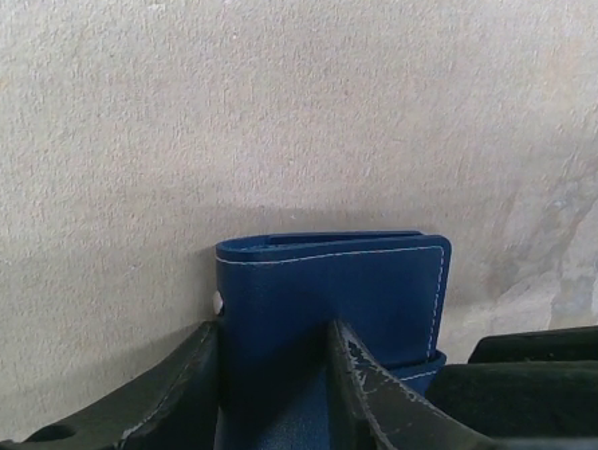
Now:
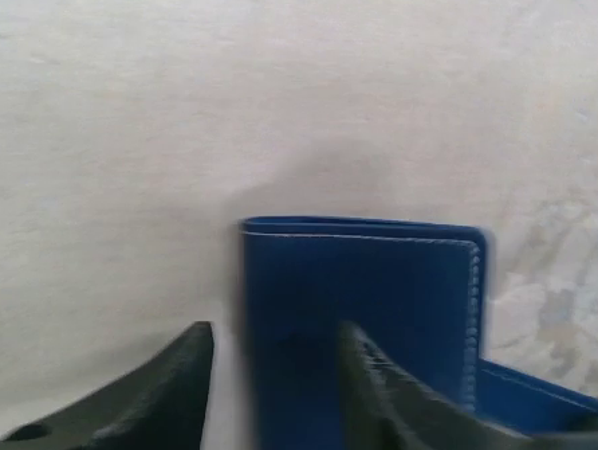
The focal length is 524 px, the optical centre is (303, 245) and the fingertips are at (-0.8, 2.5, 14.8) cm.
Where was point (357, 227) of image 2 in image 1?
[328, 245]
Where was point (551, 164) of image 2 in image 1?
[567, 135]
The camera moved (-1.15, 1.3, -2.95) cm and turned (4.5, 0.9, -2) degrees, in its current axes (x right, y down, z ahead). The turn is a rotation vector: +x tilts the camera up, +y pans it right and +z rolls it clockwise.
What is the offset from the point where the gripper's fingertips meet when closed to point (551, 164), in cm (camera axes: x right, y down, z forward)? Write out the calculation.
Same point in image 1: (567, 135)
Lens distortion: small
Corrected for the turn = (567, 135) rotated by (-4.5, -0.9, 2) degrees = (556, 187)
Shift in y = 187 - 164 = 23 px
Pixels from centre = 187 - 245 = -58 px
Depth = (focal length * move down - pixels from centre * move ahead) / shift = (524 * 1.3 - (-58) * (-2.95)) / 23 = (681.2 - 171.1) / 23 = 510.1 / 23 = 22.2 cm
Right of the camera = (x - centre x) * depth / focal length = (551 - 303) * 22.2 / 524 = 10.5 cm
Down from the camera = (y - centre y) * depth / focal length = (164 - 245) * 22.2 / 524 = -3.4 cm
Offset = (right, down, depth) - fingertips = (10.5, -3.4, 22.2) - (-0.8, 2.5, 14.8) = (11.3, -5.9, 7.4) cm
Between the fingers? no
